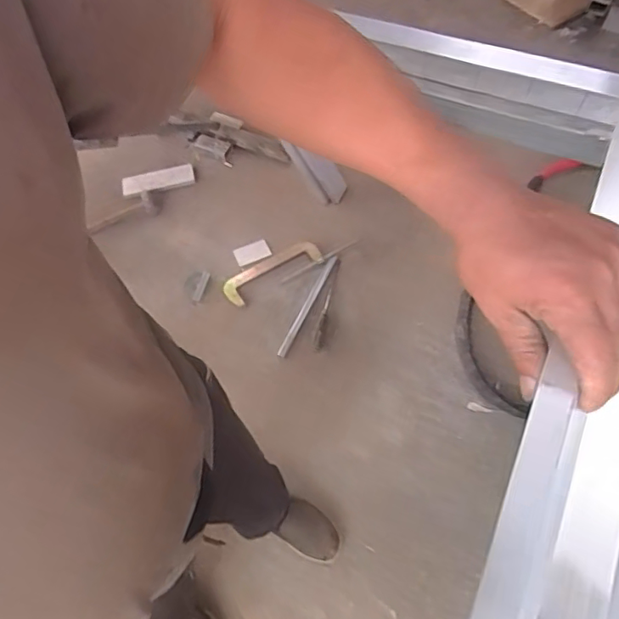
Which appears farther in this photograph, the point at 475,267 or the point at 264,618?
the point at 264,618

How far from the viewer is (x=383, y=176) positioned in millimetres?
367

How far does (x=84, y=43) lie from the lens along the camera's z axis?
9.52 inches

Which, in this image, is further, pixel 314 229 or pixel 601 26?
pixel 601 26

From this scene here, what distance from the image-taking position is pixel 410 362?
1588 mm

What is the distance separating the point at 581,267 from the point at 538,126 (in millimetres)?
680

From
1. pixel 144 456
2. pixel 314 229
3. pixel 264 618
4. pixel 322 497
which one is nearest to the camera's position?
pixel 144 456

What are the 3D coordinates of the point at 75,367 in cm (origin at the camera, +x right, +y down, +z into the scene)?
(-10.8, 2.6, 24.2)

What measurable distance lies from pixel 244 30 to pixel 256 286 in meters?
1.384

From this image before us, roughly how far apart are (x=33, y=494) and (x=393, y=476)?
128.4cm

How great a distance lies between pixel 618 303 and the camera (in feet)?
1.063

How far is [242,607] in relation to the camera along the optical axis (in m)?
1.307

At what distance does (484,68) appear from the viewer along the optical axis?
2.838ft

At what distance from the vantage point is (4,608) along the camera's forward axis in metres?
0.246

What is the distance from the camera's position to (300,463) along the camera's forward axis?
1.478m

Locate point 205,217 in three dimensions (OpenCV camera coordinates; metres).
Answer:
(-0.375, -0.330, 1.879)

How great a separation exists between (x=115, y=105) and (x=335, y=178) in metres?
1.614

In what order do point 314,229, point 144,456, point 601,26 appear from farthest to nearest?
point 601,26 → point 314,229 → point 144,456

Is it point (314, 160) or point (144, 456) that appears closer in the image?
point (144, 456)

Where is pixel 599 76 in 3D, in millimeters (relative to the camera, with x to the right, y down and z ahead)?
(440, -357, 834)

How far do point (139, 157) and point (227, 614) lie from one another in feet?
5.274

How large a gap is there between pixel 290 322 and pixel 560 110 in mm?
965

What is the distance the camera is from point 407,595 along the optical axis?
1284mm
